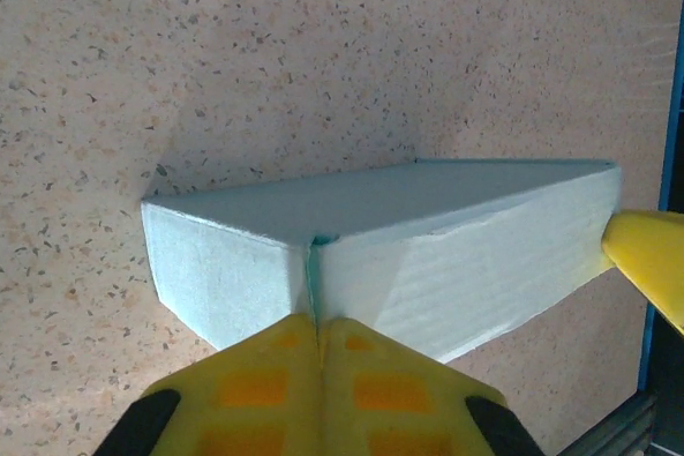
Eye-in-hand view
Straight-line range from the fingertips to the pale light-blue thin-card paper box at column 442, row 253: 4 centimetres.
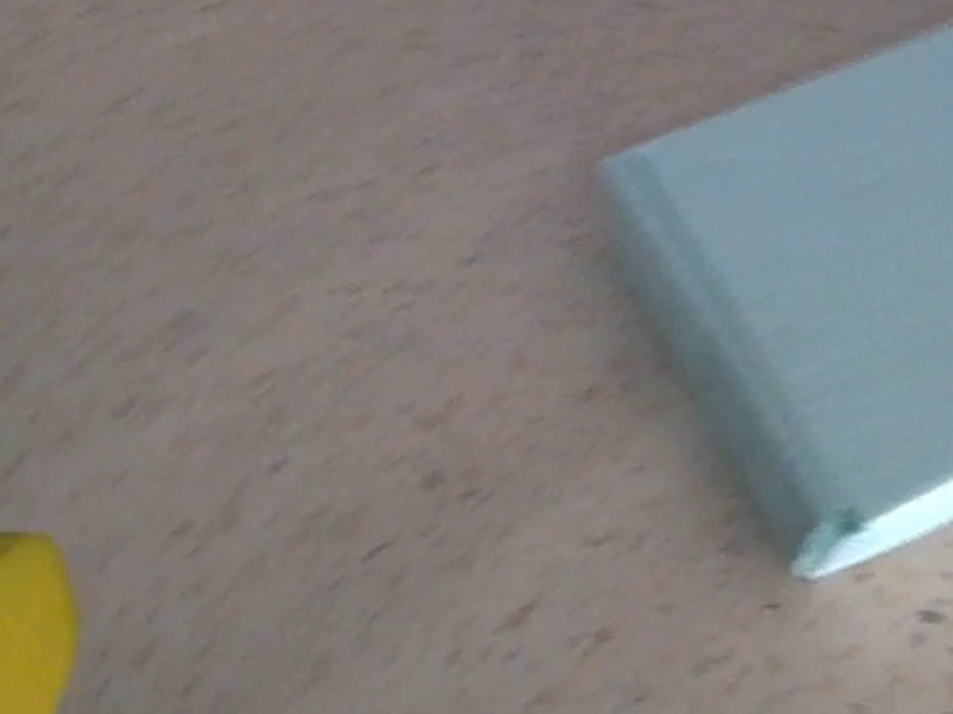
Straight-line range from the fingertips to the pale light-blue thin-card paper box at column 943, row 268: 16 centimetres.
